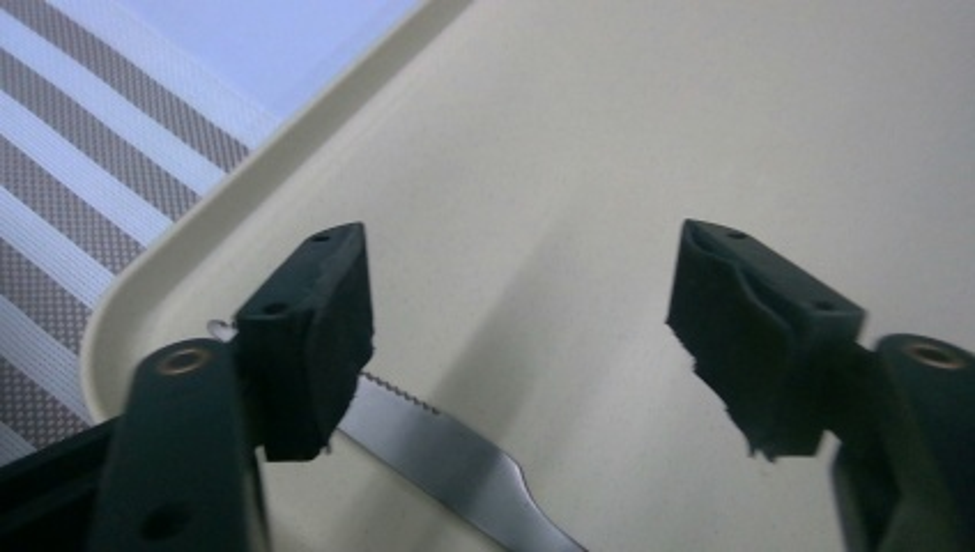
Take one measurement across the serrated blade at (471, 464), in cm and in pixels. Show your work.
Physical size ~ 2.1 cm
Endpoints: (444, 504), (489, 440)
Size in pixels = sqrt((489 - 444)**2 + (504 - 440)**2) = 78 px
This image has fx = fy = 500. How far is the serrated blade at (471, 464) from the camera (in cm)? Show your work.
Distance = focal length * physical size / size in pixels = 500 * 2.1 / 78 = 13.5 cm
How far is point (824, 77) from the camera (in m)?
0.21
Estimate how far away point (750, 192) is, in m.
0.19
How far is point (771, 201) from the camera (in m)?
0.19
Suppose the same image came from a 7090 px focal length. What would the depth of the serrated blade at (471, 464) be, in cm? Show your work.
Distance = focal length * physical size / size in pixels = 7090 * 2.1 / 78 = 190.9 cm
